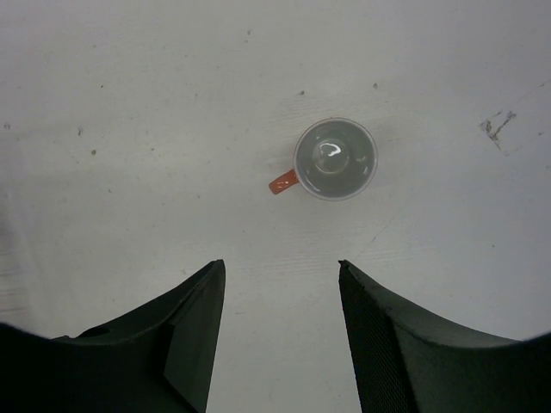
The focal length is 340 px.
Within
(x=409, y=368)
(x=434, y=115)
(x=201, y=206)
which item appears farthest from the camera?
(x=201, y=206)

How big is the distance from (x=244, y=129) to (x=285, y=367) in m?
0.288

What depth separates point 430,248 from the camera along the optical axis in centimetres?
37.2

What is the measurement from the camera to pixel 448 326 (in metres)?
0.076

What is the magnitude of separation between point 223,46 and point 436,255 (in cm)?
32.0

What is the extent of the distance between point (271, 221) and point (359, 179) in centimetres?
12.1

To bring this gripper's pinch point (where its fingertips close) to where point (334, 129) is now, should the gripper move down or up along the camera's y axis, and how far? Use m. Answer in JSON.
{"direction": "up", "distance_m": 0.094}

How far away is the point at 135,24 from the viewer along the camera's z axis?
35.0 cm

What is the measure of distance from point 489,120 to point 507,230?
11.8 cm

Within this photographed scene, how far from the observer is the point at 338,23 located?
333mm

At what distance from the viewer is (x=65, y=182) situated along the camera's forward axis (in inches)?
15.45

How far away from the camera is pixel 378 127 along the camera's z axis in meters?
0.351

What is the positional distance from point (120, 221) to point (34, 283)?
0.489ft

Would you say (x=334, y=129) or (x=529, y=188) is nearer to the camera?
(x=334, y=129)

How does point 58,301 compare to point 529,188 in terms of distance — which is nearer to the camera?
point 529,188

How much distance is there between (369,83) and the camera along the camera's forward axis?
0.343 metres

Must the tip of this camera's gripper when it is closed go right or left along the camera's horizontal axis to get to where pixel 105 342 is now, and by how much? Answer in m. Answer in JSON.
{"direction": "left", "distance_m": 0.029}

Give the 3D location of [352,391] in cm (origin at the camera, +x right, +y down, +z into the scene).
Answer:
(8.6, 22.2, 41.4)

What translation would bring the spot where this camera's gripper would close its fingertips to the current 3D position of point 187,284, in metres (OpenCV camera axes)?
(-0.029, 0.005, -0.041)

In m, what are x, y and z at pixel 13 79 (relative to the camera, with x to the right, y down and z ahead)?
(-0.300, -0.148, 0.373)

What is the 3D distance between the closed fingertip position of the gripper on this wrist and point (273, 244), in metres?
0.237

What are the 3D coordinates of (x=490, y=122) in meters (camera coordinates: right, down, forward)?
(0.211, -0.091, 0.341)

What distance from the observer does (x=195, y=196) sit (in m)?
0.382

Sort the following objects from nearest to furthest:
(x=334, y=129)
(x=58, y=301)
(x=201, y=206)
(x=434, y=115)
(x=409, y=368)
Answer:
(x=409, y=368), (x=334, y=129), (x=434, y=115), (x=201, y=206), (x=58, y=301)

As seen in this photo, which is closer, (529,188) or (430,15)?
(430,15)

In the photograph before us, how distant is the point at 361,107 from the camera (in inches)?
13.72

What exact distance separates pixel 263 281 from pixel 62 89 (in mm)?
312
